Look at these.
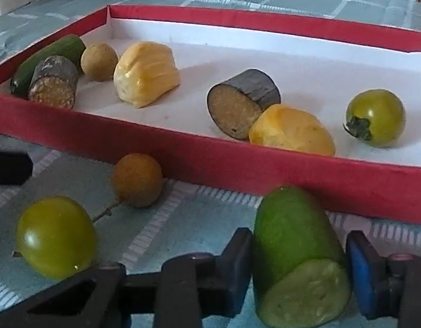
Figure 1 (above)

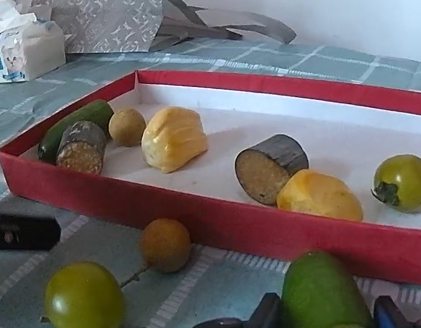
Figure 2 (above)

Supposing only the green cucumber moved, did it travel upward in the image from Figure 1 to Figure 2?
no
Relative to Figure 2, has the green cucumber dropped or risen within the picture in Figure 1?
risen
